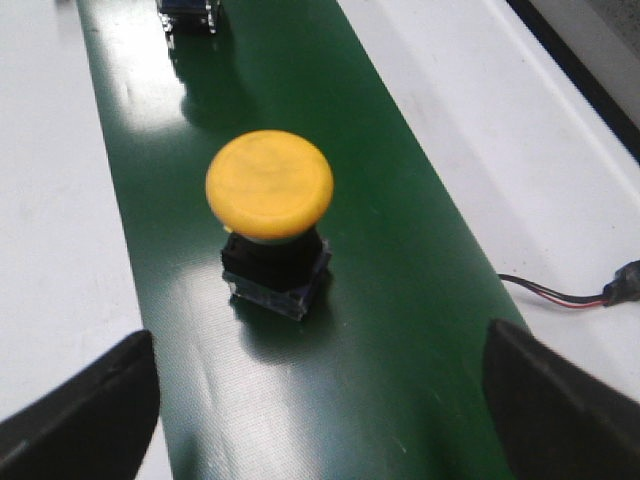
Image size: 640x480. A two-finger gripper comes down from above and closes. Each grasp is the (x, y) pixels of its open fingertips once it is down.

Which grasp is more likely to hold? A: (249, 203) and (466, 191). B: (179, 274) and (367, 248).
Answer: B

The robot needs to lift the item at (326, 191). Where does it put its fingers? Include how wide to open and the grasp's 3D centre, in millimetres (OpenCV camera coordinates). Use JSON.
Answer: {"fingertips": [[181, 230], [355, 223]], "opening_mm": 59, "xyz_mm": [-16, 0, 166]}

